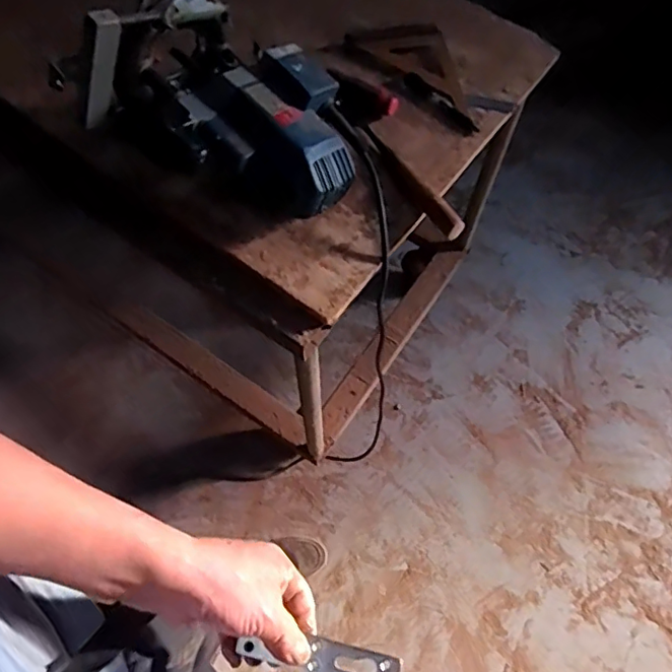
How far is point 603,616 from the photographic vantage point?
1.154 meters

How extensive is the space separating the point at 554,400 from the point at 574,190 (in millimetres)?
626

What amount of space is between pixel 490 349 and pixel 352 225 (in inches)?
31.47

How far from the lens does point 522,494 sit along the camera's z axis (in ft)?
4.123

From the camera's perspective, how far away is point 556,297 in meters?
1.470

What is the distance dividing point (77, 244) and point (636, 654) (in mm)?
1603

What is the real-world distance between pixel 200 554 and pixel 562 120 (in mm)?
1663

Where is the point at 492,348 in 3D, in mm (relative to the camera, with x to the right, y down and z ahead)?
(389, 31, 1408)

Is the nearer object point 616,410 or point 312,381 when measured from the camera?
point 312,381

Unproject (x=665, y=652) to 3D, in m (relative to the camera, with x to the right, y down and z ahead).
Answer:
(0.649, 0.623, 1.118)

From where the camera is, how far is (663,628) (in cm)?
113.8

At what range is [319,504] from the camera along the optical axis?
1264mm

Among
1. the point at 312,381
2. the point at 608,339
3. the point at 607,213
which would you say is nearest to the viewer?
the point at 312,381

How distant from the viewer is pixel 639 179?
1642 millimetres

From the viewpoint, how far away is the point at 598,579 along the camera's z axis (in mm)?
1184

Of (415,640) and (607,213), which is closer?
(415,640)

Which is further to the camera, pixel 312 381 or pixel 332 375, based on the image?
pixel 332 375

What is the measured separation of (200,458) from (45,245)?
75.3cm

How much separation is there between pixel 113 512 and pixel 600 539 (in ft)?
3.805

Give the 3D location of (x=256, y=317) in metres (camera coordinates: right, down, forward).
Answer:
(-0.094, -0.022, 0.670)

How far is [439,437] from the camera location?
132.5 centimetres

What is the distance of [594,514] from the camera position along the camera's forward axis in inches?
48.70

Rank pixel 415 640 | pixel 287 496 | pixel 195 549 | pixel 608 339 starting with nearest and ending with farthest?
pixel 195 549 < pixel 415 640 < pixel 287 496 < pixel 608 339
